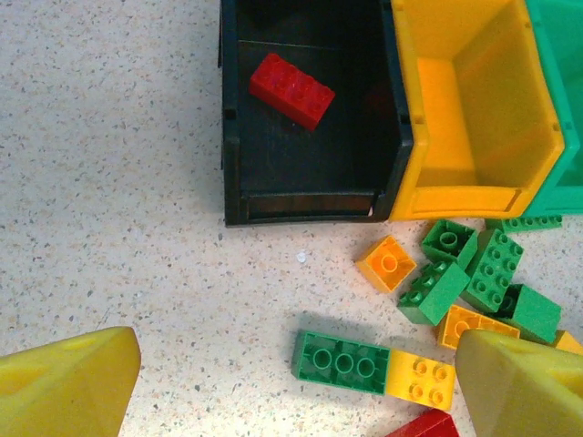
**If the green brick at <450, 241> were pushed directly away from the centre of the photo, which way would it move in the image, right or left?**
right

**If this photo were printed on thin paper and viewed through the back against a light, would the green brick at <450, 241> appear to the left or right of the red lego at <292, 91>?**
left

